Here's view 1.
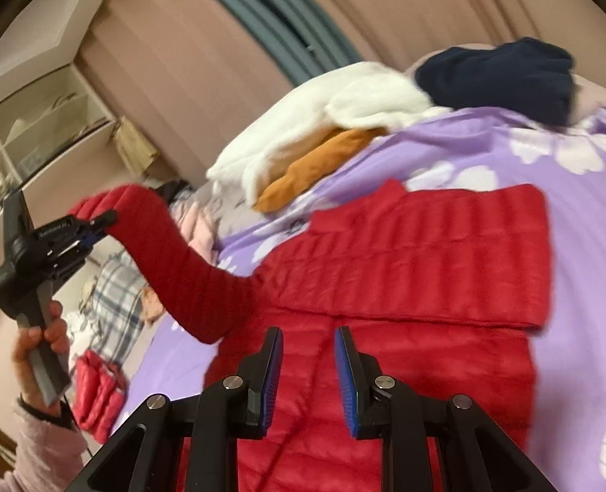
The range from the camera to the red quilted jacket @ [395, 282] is 10 in.
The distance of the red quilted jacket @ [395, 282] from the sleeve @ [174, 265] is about 10 in.
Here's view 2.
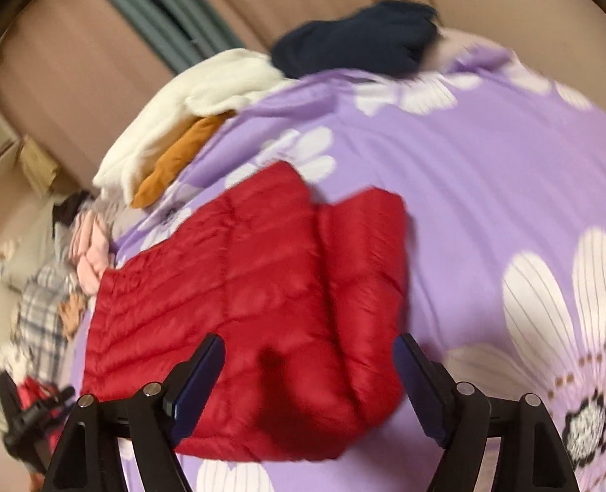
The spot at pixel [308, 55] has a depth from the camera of 15 in.
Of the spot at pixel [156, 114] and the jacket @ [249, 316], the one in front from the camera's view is the jacket @ [249, 316].
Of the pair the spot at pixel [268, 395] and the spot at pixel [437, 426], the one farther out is the spot at pixel [268, 395].
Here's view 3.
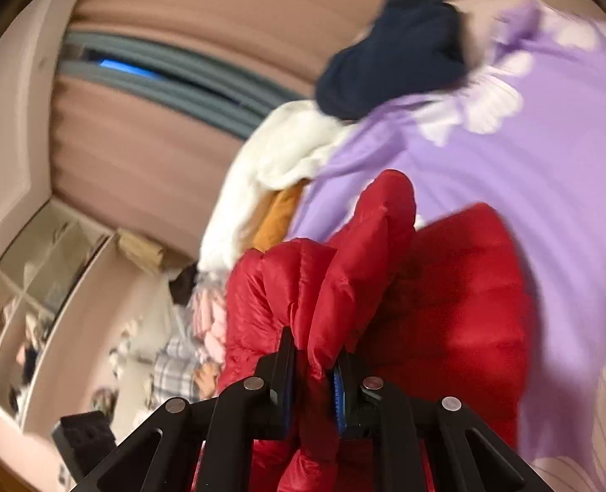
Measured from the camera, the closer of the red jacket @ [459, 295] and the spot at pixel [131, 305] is the red jacket @ [459, 295].
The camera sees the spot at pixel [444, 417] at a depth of 2 in.
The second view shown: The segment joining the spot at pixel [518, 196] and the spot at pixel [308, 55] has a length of 16 in.
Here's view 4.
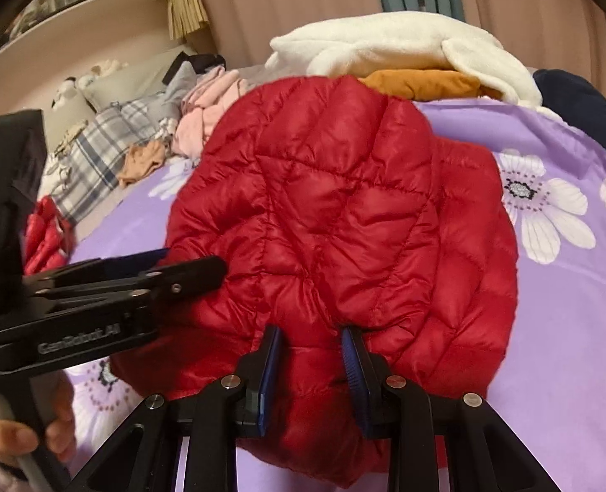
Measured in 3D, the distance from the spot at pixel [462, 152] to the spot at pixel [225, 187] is 6 in.
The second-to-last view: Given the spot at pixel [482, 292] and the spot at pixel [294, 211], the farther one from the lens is the spot at pixel [294, 211].
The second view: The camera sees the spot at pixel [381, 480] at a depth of 3 in.
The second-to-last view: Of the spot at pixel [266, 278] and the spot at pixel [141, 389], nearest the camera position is the spot at pixel [266, 278].
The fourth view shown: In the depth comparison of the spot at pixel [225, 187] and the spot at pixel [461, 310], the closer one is the spot at pixel [461, 310].
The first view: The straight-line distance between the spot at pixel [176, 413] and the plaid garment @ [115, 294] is 41 in.
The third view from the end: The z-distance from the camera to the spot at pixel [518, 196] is 6 in.
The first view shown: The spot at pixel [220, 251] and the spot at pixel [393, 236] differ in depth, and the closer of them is the spot at pixel [393, 236].
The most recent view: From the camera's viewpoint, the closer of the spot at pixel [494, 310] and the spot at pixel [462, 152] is the spot at pixel [494, 310].
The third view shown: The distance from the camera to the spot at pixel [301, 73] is 38 in.
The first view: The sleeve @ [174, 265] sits 12 in from the camera.
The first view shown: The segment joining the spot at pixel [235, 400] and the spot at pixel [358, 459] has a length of 5 in.
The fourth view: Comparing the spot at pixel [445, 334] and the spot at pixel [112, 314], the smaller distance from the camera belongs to the spot at pixel [112, 314].
